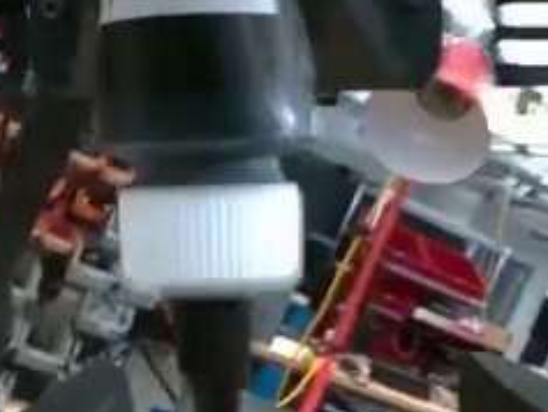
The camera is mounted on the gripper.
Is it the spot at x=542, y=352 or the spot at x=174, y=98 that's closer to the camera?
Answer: the spot at x=174, y=98
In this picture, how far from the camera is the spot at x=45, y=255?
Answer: 6.9 feet
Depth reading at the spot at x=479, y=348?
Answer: 12.7 feet
